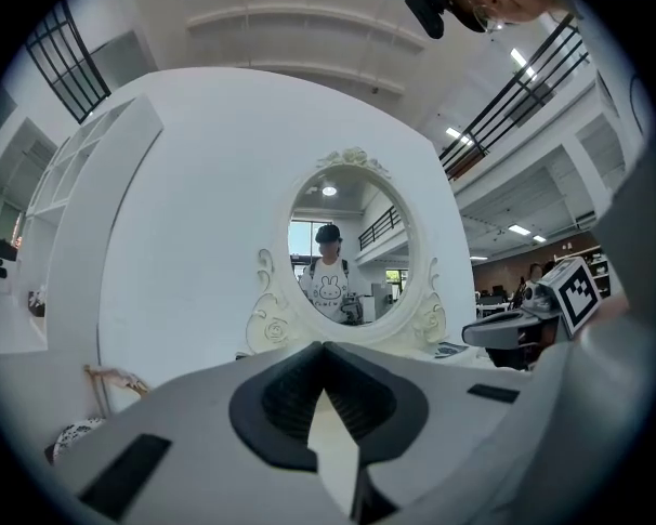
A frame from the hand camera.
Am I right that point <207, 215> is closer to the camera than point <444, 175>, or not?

Yes

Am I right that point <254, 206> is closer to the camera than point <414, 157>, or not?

Yes

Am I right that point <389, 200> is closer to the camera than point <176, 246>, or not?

No

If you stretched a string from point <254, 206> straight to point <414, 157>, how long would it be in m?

0.839 meters

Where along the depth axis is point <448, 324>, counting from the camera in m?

0.537 meters

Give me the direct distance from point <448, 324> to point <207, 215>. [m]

0.962 meters

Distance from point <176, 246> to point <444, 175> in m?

1.344 meters

